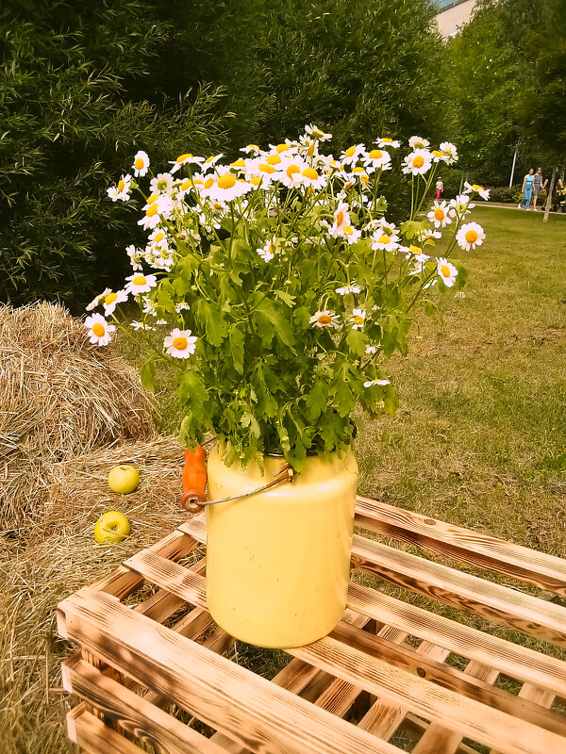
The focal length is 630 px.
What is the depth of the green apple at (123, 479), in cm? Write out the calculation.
Edge pixels: (107, 479), (139, 479)
Actual size ≈ 11.0 cm
Apparent size = 139 - 107 = 32 px
Depth = focal length · actual size / apparent size = 630 · 11.0 / 32 = 216.6 cm
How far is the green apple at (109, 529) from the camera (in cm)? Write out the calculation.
Edge pixels: (94, 528), (130, 528)
Actual size ≈ 10.9 cm
Apparent size = 130 - 94 = 36 px
Depth = focal length · actual size / apparent size = 630 · 10.9 / 36 = 190.8 cm
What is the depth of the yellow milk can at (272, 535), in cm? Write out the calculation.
Edge pixels: (278, 457), (278, 649)
Actual size ≈ 31.7 cm
Apparent size = 649 - 457 = 192 px
Depth = focal length · actual size / apparent size = 630 · 31.7 / 192 = 104.0 cm
